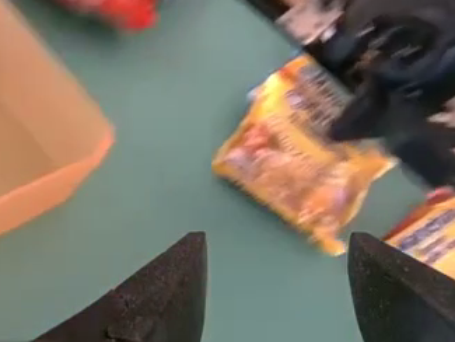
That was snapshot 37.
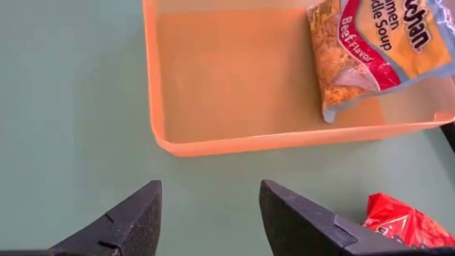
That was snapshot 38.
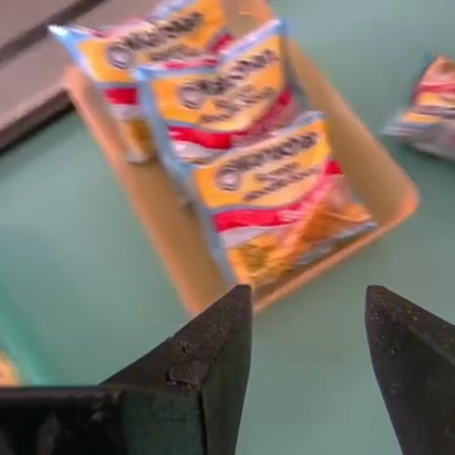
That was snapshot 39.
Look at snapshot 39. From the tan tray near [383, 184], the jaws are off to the left as seen in the photo.
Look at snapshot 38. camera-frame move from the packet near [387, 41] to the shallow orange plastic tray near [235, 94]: 12.3 centimeters to the left, 3.6 centimeters down and 5.4 centimeters forward
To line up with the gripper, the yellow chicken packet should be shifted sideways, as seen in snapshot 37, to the left.
